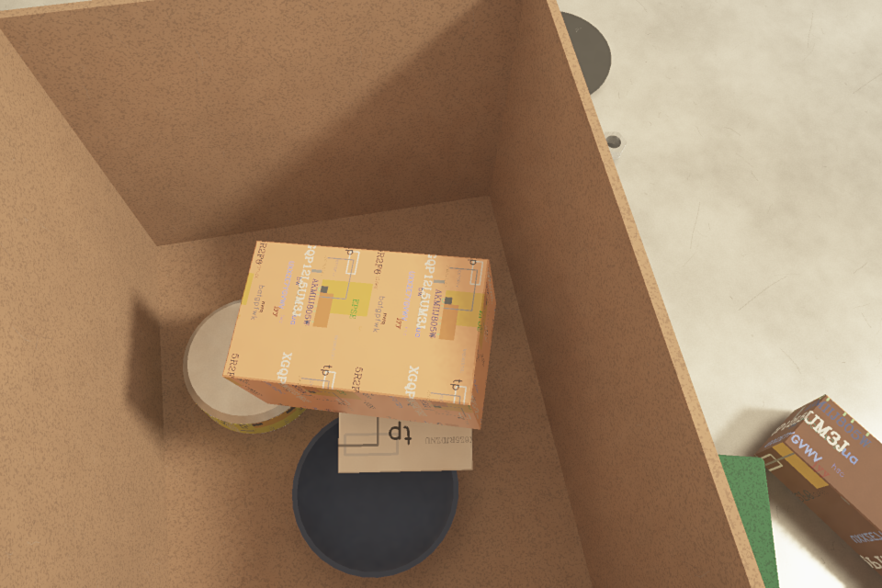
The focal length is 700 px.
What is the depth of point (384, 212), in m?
0.53
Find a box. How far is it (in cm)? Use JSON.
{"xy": [366, 333], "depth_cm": 33.7}
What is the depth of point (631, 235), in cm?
27.9
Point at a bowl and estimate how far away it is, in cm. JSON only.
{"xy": [369, 511], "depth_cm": 43.7}
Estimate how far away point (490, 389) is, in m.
0.48
